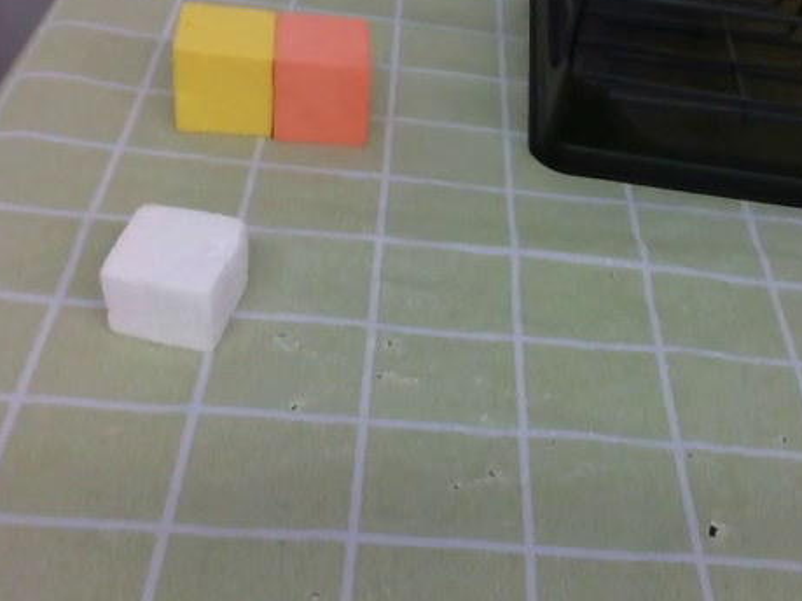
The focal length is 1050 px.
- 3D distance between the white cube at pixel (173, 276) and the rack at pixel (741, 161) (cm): 22.7
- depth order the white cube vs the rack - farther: rack
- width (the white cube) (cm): 4.3
